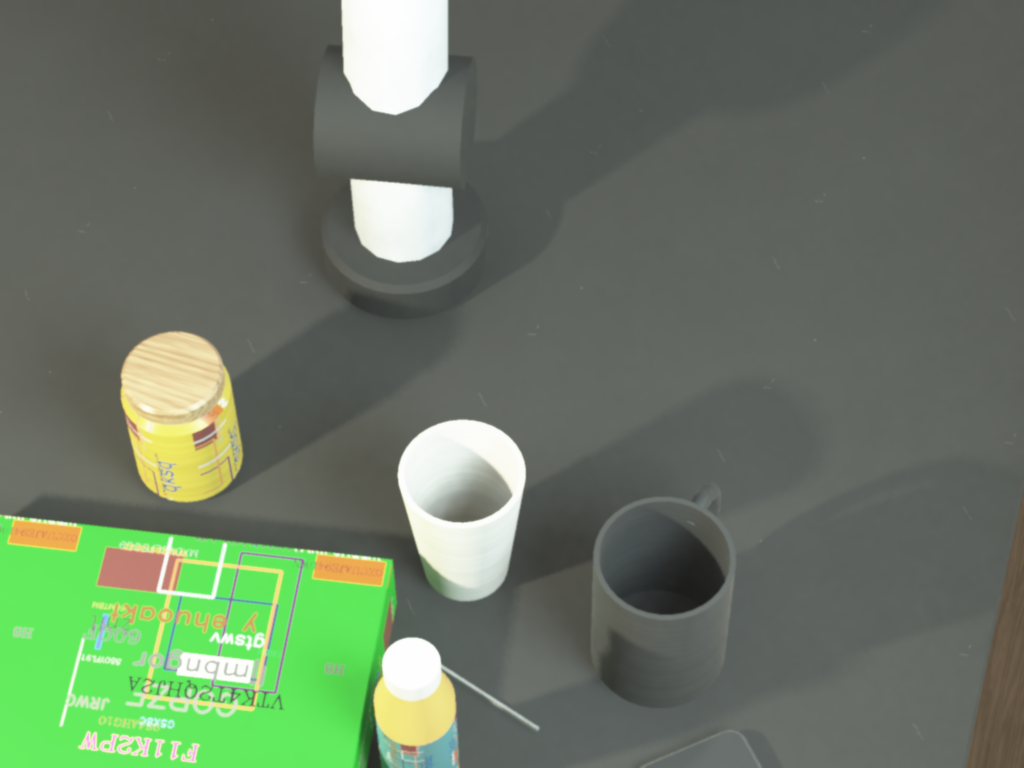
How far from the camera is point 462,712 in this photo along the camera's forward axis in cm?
150.4

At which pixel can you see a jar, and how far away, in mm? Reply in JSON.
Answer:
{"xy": [181, 416], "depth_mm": 1506}

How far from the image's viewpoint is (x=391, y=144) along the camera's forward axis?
1535 millimetres

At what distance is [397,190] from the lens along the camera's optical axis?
5.181ft

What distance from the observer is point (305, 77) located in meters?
1.77

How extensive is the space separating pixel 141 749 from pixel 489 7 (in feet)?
2.01

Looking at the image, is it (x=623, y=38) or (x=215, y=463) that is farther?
(x=623, y=38)

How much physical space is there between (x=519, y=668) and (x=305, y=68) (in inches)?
18.70

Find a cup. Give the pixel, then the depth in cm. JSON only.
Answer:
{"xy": [463, 491], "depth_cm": 153.9}

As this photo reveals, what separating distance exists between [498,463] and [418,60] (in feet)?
0.77

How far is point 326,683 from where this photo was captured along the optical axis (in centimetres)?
145.7

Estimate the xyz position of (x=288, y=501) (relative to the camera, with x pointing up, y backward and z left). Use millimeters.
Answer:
(-70, -1583, 134)

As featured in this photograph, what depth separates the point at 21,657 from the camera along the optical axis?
1467 mm

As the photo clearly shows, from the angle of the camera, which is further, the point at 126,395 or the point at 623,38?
the point at 623,38

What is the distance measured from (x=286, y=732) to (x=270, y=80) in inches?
20.18

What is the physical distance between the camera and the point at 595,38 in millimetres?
1785

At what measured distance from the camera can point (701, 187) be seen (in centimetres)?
171.3

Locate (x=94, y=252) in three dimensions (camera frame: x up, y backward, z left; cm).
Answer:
(8.4, -168.8, 26.7)

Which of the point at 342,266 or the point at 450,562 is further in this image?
the point at 342,266
